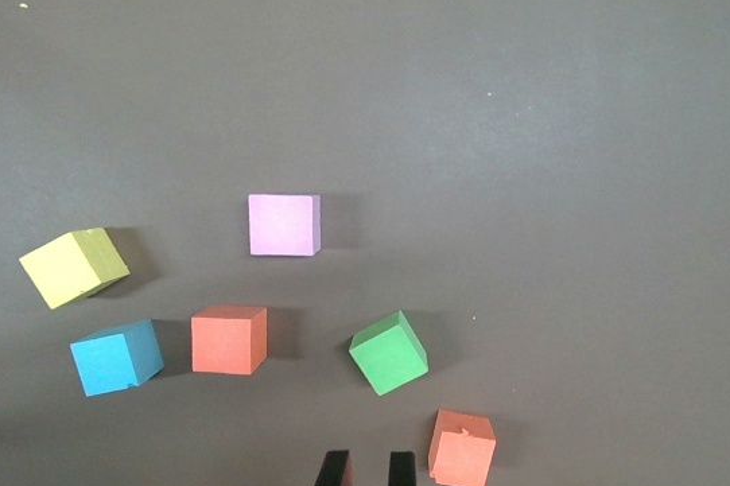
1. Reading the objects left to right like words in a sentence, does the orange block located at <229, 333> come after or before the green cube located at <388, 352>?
before
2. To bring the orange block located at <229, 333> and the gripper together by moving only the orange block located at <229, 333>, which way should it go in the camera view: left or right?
right
